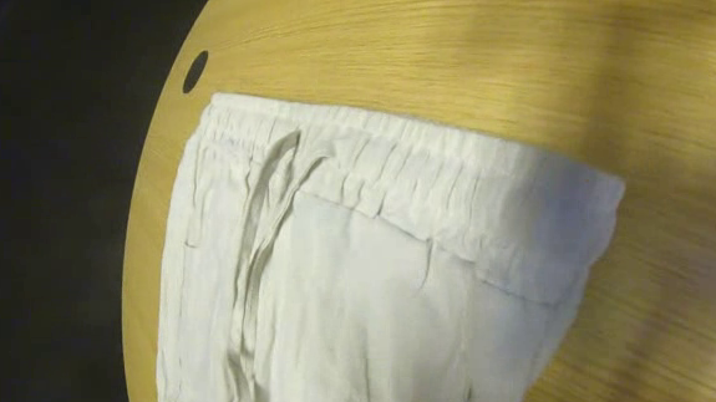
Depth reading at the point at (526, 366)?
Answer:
104 millimeters
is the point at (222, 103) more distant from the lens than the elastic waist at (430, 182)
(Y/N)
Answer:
Y
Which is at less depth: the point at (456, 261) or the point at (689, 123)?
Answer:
the point at (689, 123)
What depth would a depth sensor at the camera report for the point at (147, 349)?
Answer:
409 millimeters
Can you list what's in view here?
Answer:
White drawstring garment, wooden table, dark oval spot, dark floor
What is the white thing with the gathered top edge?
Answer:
Drawstring trousers or shorts
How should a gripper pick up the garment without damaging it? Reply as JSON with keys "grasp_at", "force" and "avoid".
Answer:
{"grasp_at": "the thick gathered edge", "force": "gentle but firm", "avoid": "pulling on the loose ties"}
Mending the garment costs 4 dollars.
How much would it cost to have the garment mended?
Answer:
Mending it would cost 4 dollars.
